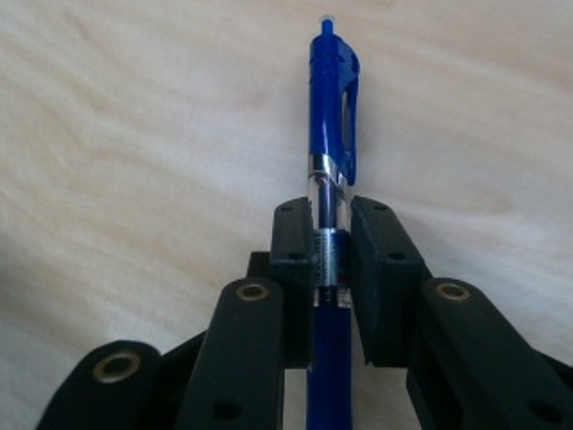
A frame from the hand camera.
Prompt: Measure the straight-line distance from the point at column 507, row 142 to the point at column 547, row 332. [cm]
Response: 6.2 centimeters.

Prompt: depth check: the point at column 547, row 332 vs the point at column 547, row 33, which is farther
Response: The point at column 547, row 33.

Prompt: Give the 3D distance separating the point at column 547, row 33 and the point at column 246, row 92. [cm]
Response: 11.6 centimeters.

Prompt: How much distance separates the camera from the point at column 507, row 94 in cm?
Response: 13.8 centimeters.

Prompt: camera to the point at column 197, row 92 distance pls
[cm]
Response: 14.8 centimeters.

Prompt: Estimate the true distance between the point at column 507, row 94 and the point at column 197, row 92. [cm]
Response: 11.3 centimeters.

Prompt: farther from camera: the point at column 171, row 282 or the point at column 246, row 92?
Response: The point at column 246, row 92.

